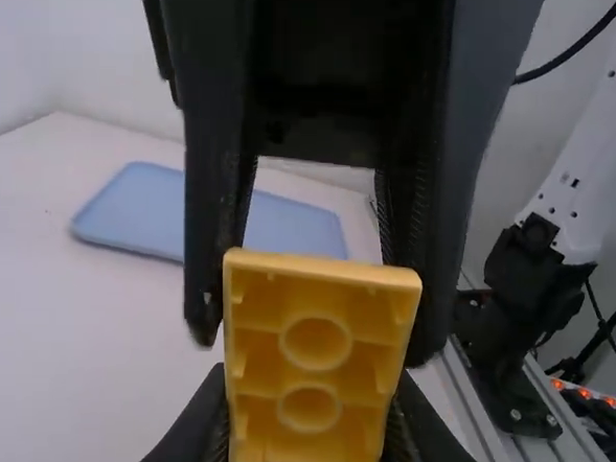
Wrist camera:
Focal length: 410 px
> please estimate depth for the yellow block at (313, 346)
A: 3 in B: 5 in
A: 3 in
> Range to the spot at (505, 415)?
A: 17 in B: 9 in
A: 17 in
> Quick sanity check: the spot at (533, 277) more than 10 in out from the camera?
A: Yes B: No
A: Yes
